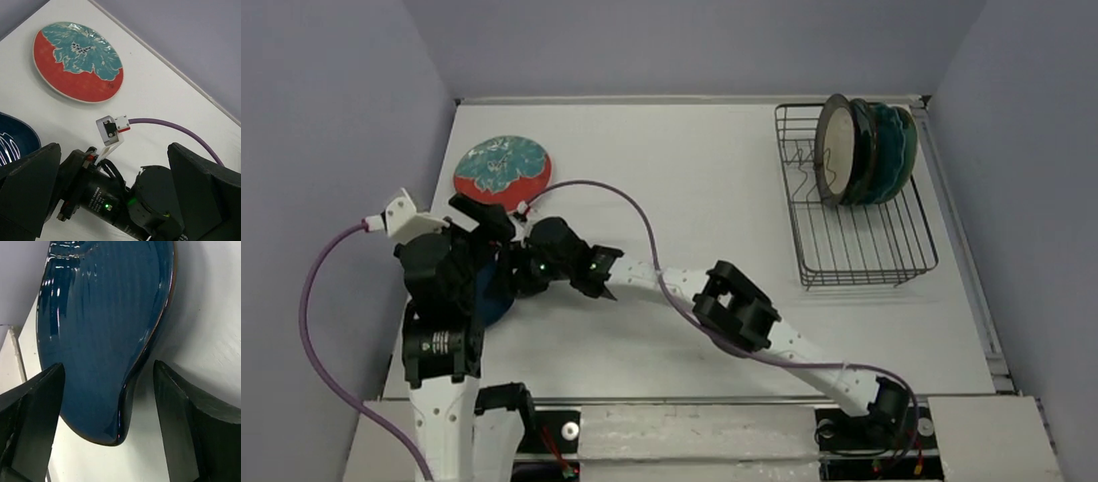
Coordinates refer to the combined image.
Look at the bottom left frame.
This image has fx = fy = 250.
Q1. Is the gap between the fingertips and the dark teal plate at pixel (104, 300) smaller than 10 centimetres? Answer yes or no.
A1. yes

